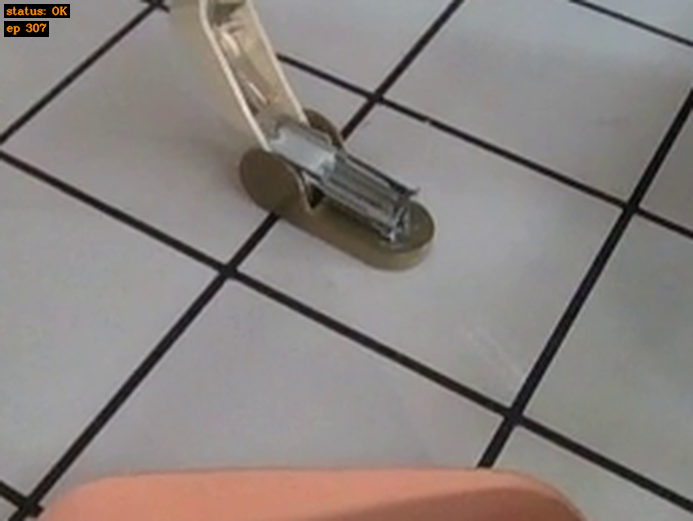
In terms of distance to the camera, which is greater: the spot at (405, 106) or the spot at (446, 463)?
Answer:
the spot at (405, 106)
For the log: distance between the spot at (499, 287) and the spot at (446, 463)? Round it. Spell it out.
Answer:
seven centimetres
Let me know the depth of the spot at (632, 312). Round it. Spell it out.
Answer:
thirty-five centimetres
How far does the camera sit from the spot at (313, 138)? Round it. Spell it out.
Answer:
thirty-five centimetres
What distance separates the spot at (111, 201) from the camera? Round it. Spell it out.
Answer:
thirty-six centimetres
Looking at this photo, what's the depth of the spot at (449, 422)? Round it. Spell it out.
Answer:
thirty-one centimetres
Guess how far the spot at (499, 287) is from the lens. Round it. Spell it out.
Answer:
thirty-five centimetres
